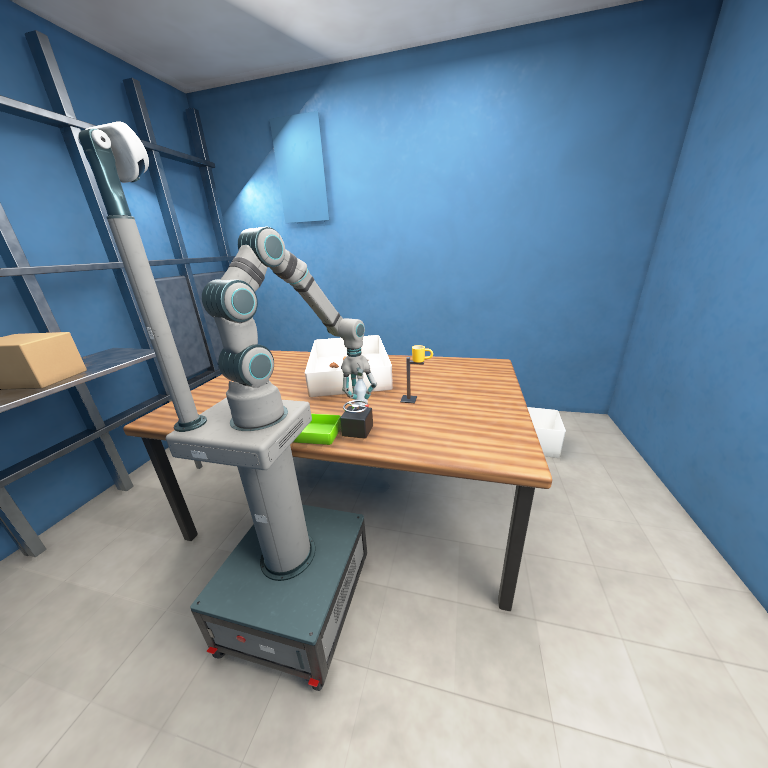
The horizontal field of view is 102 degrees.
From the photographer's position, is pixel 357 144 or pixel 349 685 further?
pixel 357 144

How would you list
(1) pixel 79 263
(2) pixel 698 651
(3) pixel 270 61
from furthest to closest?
(3) pixel 270 61 > (1) pixel 79 263 > (2) pixel 698 651

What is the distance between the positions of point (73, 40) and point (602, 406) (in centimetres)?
425.3

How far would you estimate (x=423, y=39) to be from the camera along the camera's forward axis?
6.340 feet

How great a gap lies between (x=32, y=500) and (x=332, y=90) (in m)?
3.161

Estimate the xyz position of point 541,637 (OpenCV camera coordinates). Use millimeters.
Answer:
(596, 960, 1176)

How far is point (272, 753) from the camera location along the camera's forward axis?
3.065 ft

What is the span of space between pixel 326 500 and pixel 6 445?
1.647 meters

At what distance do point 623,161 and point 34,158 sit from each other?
3.372 m

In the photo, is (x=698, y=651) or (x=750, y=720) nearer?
(x=750, y=720)

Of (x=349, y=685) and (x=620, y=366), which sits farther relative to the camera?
(x=620, y=366)

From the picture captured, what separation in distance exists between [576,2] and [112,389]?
355.3cm

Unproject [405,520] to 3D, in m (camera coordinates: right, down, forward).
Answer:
(0.118, 0.750, 1.707)

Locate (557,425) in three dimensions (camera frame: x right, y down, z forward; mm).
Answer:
(1258, 301, 2253)

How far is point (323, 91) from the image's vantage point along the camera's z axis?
7.256 ft

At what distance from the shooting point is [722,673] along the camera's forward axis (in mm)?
1057

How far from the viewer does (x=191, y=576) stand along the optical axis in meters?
1.463

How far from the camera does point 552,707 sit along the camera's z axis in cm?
99.9

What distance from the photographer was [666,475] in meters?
1.851

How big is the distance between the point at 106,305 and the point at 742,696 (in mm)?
3438

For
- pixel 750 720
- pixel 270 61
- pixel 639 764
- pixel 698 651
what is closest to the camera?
pixel 639 764

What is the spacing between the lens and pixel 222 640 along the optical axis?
109.2 centimetres

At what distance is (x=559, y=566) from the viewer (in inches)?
56.23
